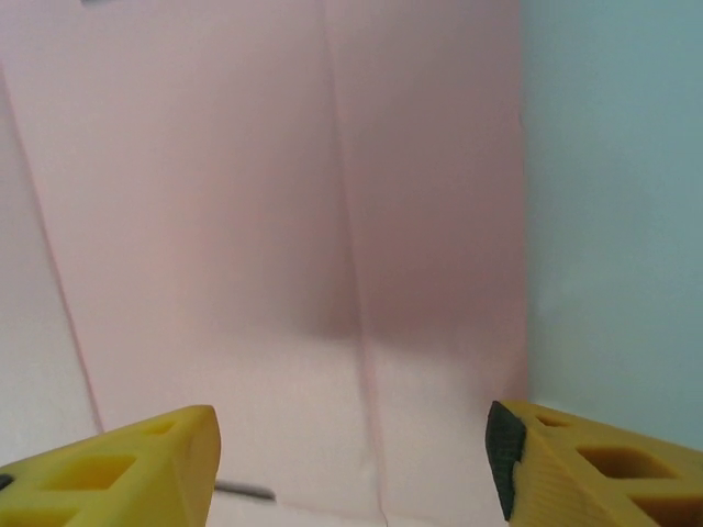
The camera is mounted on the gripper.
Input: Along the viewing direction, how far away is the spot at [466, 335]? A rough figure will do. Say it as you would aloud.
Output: ten centimetres
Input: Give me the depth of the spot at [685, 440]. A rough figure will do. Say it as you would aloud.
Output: nine centimetres
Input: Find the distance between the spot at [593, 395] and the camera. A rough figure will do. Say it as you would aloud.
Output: nine centimetres
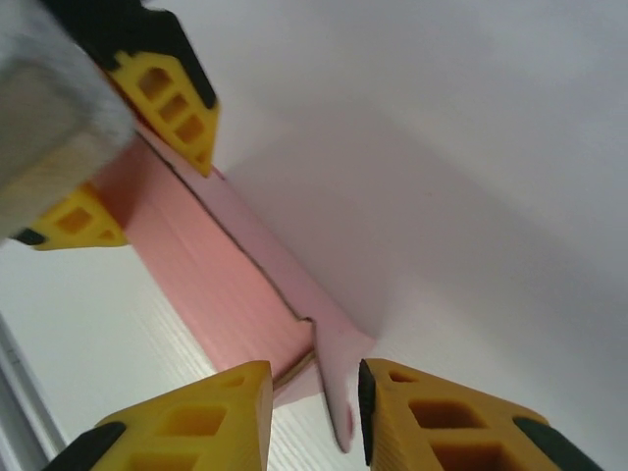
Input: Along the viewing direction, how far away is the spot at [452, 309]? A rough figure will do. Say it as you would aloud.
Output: twenty-one centimetres
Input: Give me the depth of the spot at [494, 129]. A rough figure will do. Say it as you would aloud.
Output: twenty-two centimetres
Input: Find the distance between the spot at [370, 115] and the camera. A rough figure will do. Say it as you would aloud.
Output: twenty-five centimetres
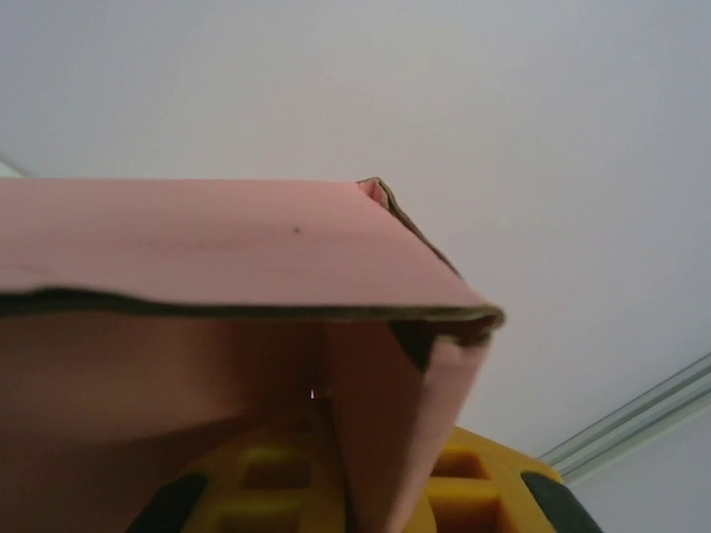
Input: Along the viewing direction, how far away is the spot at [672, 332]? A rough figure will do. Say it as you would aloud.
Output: fifty-three centimetres
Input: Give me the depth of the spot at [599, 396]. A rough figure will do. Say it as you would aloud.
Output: fifty-eight centimetres
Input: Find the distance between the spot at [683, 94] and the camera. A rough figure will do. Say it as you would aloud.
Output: forty centimetres
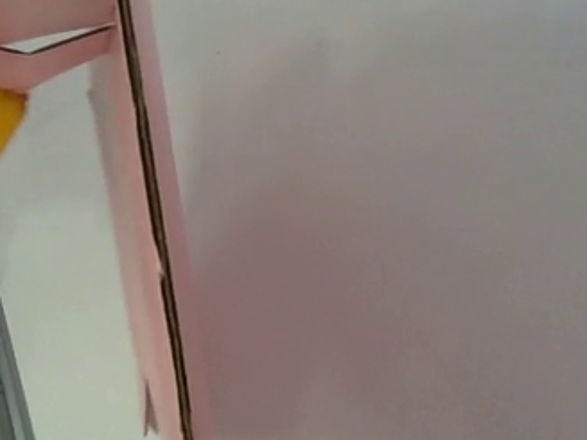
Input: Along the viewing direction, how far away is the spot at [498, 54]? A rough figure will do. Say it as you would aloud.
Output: thirty-one centimetres
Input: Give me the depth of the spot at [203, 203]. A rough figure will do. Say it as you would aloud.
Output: thirty-nine centimetres
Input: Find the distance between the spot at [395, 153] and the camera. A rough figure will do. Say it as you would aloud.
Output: thirty-three centimetres
